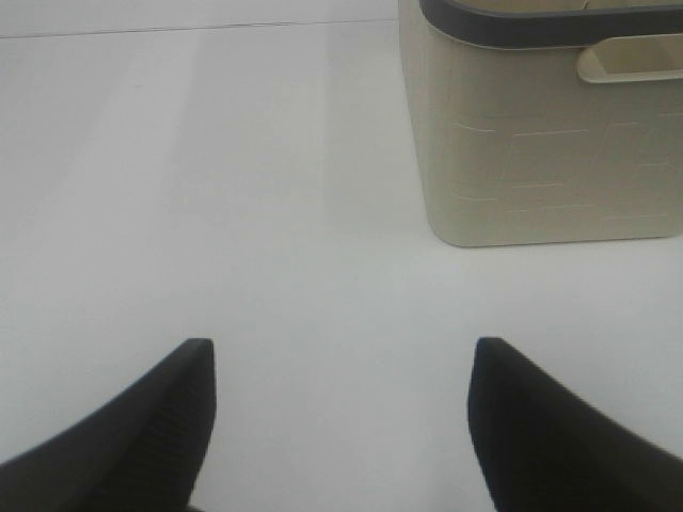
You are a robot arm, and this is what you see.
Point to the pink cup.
pink cup not visible
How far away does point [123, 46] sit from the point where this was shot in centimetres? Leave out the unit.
69.5
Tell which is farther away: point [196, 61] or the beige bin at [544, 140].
point [196, 61]
